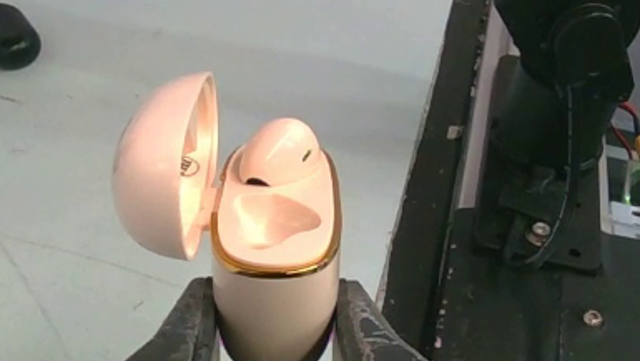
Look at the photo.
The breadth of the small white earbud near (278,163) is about 0.6in.
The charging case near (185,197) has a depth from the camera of 4.5in.
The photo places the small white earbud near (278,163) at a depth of 5.1in.
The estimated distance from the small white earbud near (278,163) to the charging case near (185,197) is 0.9in.
